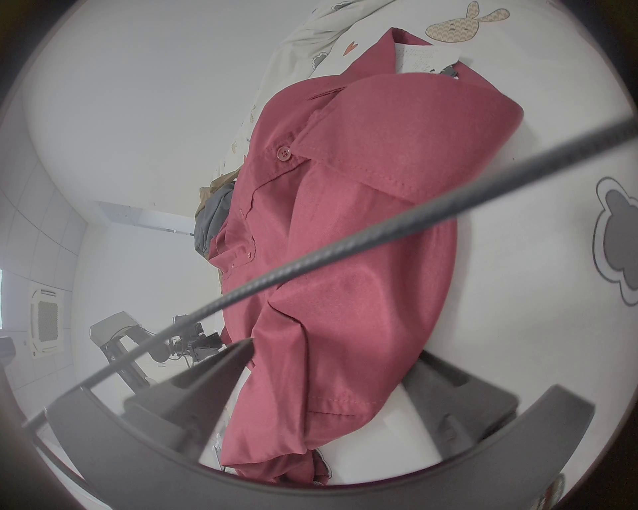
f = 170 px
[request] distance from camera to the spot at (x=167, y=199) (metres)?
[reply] Its depth is about 1.446 metres.
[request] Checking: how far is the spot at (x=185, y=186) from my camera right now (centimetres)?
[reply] Its depth is about 130.6 centimetres.
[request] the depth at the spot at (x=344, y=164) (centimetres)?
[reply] That's 8.1 centimetres.
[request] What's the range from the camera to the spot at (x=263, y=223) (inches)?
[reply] 5.7 inches from the camera.
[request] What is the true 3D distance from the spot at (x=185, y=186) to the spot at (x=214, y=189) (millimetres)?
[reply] Close to 1262 millimetres.
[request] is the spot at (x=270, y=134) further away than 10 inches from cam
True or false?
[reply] False
